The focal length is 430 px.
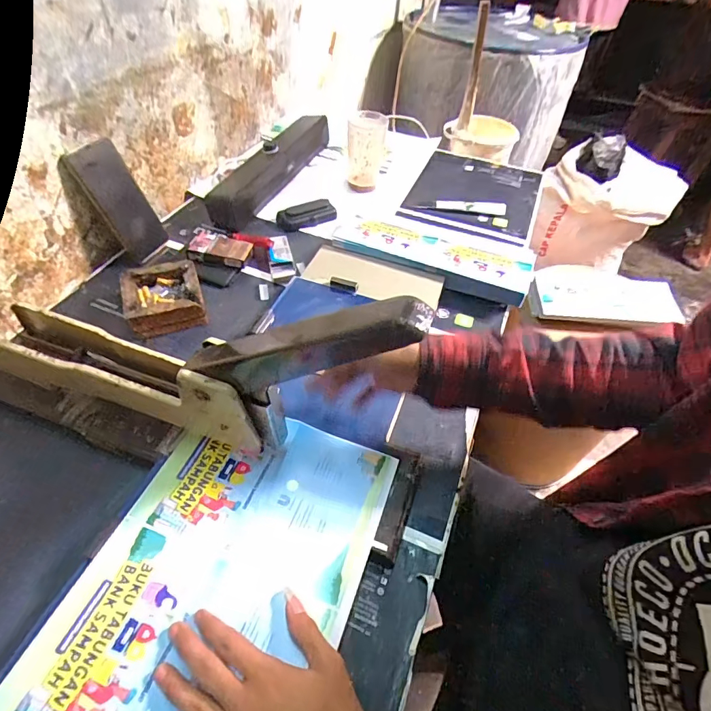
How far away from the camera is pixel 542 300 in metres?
0.954

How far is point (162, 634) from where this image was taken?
341mm

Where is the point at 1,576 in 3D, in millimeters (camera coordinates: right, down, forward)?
(-334, 208, 401)

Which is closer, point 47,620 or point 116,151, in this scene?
point 47,620

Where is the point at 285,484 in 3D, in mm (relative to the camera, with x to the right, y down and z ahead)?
(-70, 130, 427)

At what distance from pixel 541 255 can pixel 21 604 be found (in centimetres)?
167.3

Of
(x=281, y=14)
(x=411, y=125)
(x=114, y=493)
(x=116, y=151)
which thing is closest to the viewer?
(x=114, y=493)

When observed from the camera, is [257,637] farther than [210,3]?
No

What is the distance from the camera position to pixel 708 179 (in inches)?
85.58

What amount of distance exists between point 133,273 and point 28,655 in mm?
440

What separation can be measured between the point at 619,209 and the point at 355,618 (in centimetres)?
156.8

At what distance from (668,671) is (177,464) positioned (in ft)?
1.390

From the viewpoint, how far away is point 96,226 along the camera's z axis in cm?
63.8

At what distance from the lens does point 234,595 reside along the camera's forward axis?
363mm

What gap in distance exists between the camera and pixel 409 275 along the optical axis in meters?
0.648

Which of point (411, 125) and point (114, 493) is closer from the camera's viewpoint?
point (114, 493)

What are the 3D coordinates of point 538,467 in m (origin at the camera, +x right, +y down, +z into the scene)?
(0.553, 0.340, 1.285)

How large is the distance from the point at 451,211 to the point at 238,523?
65.9 cm

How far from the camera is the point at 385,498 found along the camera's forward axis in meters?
0.425

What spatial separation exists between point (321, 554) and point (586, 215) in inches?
60.44

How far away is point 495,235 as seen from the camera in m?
0.758

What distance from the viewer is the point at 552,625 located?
1.419 ft

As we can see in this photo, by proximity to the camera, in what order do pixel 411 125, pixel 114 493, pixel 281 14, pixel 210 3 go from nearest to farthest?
pixel 114 493, pixel 210 3, pixel 281 14, pixel 411 125
